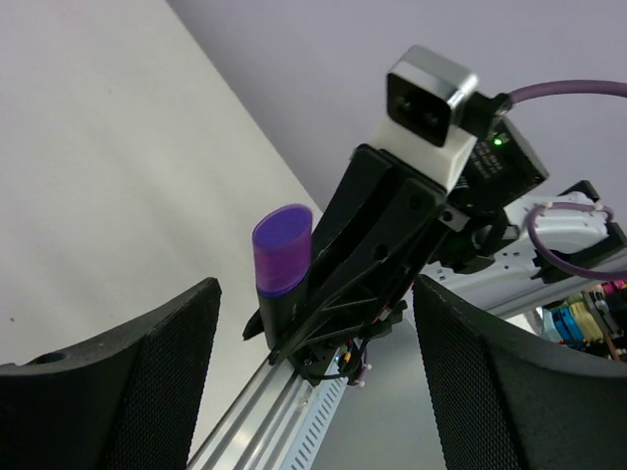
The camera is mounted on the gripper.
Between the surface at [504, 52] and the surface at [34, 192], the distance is 70.3cm.
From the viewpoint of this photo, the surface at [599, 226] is 43.8cm away.
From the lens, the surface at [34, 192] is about 39.8cm away.
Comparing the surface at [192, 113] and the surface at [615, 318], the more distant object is the surface at [615, 318].
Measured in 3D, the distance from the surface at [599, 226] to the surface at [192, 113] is 60.4cm.
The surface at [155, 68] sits 63.9cm from the camera.
